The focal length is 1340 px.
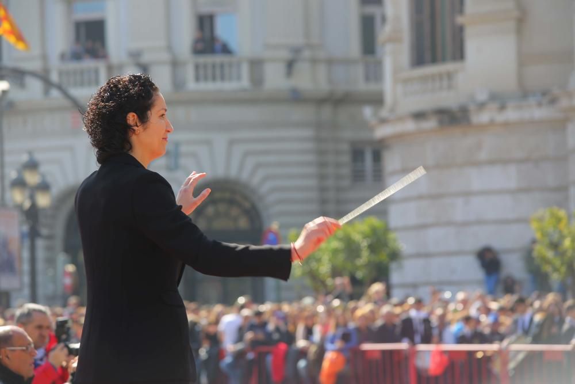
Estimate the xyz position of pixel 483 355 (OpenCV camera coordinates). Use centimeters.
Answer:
(234, 195, 1606)

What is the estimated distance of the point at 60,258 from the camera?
118 feet

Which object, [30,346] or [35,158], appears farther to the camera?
[35,158]

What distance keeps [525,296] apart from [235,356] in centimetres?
612

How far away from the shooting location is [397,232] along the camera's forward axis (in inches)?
1092

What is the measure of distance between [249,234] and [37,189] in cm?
1404

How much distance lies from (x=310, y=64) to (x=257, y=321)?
18.5 meters

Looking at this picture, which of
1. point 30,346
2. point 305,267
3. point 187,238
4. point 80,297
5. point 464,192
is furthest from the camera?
point 80,297

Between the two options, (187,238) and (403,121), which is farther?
(403,121)

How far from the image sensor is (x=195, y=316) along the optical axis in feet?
79.0

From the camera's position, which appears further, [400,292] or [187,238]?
[400,292]

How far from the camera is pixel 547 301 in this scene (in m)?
16.9

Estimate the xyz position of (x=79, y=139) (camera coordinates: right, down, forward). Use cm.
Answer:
(-606, -154, 3900)

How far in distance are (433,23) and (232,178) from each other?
1310cm

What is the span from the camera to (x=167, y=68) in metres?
38.4

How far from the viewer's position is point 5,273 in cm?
1869

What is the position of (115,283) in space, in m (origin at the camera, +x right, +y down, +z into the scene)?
(-0.60, 0.32, 4.65)

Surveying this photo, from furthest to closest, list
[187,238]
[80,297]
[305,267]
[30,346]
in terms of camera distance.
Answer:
[80,297] → [305,267] → [30,346] → [187,238]

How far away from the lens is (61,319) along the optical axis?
25.1 feet

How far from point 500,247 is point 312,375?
7.05m

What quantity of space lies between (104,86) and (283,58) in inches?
1340

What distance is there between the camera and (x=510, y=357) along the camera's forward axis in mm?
15547

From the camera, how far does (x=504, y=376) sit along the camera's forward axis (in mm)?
15539
